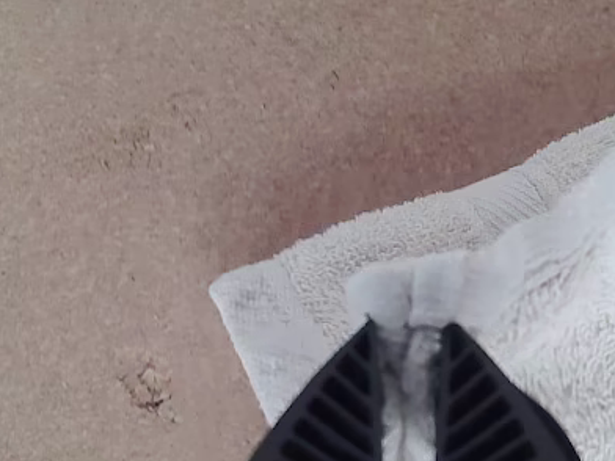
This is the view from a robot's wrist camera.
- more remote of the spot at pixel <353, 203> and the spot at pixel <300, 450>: the spot at pixel <353, 203>
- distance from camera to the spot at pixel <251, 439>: 232 mm
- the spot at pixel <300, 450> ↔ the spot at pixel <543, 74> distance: 180 mm
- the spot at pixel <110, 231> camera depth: 243 mm
